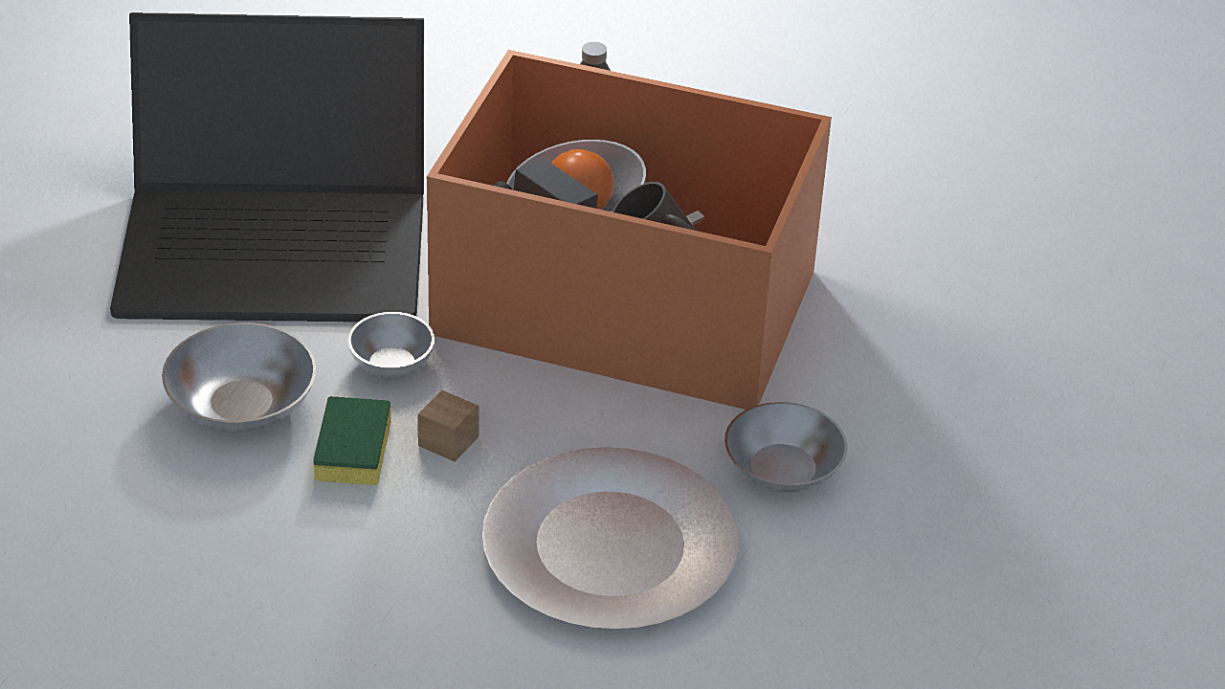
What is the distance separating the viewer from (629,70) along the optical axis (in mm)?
3177

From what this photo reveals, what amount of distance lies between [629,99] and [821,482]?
51.8cm

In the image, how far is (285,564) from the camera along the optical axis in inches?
97.59

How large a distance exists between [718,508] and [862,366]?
0.301 meters

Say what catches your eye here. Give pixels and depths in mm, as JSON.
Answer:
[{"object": "bowl", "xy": [786, 446], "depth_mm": 2634}]

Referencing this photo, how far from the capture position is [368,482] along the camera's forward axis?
2566 mm

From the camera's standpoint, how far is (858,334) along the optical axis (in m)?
2.788

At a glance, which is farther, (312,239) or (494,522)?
(312,239)

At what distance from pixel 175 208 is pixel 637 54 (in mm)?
665

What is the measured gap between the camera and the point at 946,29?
328.0cm

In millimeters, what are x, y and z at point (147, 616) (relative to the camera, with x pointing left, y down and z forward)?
(456, 267, 2417)

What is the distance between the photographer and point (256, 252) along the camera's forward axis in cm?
284.1

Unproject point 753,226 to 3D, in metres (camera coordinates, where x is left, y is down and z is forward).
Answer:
(-0.163, -0.137, 2.846)

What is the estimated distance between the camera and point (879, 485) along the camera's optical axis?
259.9 centimetres

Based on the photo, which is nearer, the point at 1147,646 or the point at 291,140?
the point at 1147,646

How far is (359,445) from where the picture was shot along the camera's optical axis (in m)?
2.573

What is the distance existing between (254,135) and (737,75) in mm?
651
